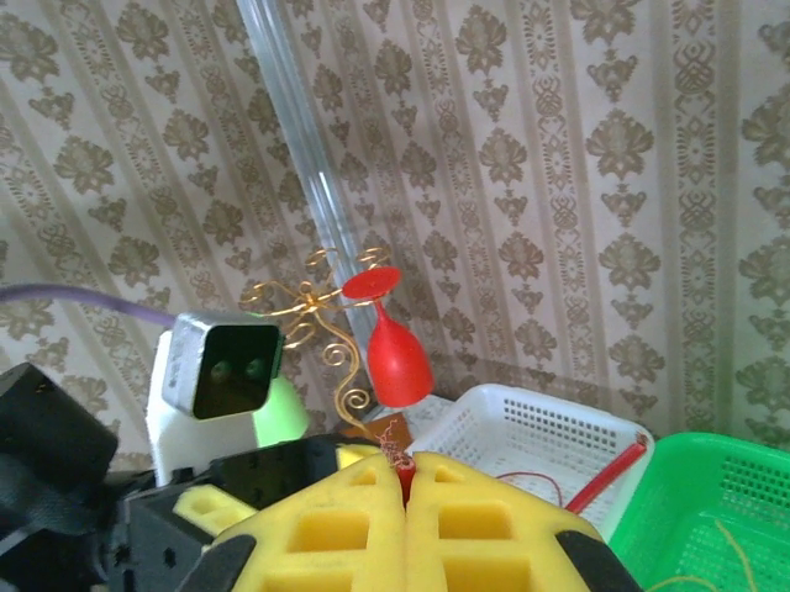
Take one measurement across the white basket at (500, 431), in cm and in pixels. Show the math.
Actual size ≈ 25.8 cm
Edge pixels: (452, 406), (634, 488)
Size in the image = √((634 - 452)² + (488 - 406)²) = 200 px
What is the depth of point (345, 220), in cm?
85.7
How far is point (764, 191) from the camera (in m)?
0.432
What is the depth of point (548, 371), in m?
0.716
